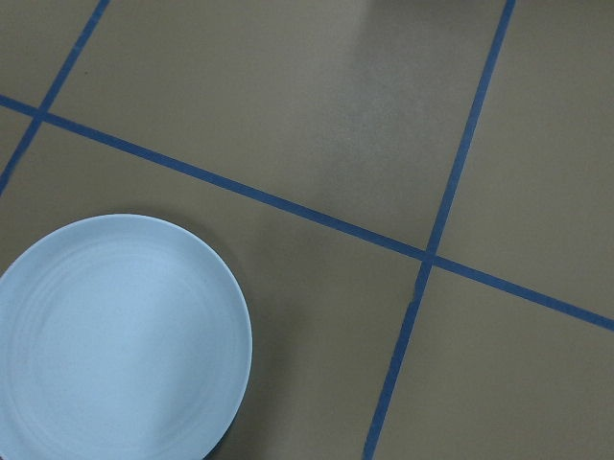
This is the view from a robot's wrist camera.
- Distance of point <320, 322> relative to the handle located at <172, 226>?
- I can't tell, because I don't see any handle.
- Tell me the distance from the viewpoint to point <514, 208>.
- Maybe 43.5 centimeters.
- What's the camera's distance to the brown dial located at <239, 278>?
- I can't answer that: there isn't a brown dial in the photo.
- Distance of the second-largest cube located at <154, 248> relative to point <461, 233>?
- The camera can't see the second-largest cube from here.
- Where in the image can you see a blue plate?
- <119, 340>
